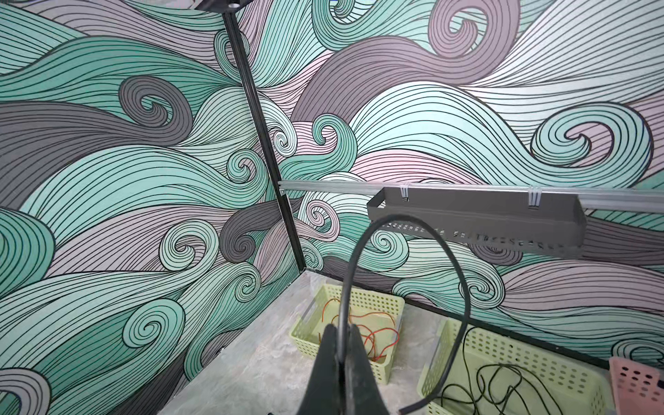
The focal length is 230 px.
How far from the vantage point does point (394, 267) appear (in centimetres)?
82.1

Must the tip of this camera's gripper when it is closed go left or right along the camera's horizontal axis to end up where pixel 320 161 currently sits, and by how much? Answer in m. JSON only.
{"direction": "left", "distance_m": 0.071}

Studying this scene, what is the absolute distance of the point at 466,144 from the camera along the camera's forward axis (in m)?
0.545

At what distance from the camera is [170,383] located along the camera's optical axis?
706 millimetres

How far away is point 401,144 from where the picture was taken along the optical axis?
631 millimetres

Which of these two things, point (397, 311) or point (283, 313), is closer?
point (397, 311)

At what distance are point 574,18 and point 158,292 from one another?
108.8 centimetres

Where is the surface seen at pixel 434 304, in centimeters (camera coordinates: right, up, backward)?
(31.1, -31.5, -78.2)

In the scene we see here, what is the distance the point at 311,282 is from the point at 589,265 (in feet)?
2.736

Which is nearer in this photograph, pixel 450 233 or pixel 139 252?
pixel 450 233

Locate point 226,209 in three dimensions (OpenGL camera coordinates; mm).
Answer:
(-402, -18, -816)

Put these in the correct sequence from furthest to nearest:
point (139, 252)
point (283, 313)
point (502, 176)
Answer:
point (283, 313)
point (139, 252)
point (502, 176)

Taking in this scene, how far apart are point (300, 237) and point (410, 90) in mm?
724

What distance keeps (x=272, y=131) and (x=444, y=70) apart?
2.022ft

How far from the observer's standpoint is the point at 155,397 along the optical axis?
0.677 metres

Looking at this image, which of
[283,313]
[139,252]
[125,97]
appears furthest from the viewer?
[283,313]

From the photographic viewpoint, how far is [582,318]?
555 mm

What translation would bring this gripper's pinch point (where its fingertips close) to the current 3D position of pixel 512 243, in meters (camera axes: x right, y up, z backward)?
(0.323, -0.018, -0.344)

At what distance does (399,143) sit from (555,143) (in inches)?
12.46

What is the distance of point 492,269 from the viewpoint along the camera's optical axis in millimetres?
632

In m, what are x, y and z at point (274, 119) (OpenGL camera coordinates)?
(-0.243, 0.291, -0.853)

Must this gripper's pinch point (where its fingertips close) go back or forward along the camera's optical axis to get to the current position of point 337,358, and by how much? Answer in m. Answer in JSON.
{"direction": "back", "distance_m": 0.019}

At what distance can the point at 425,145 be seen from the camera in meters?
0.596

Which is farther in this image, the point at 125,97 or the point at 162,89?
the point at 162,89

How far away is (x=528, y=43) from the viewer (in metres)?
0.422

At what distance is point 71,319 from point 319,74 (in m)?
0.835

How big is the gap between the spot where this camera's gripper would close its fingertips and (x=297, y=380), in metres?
0.681
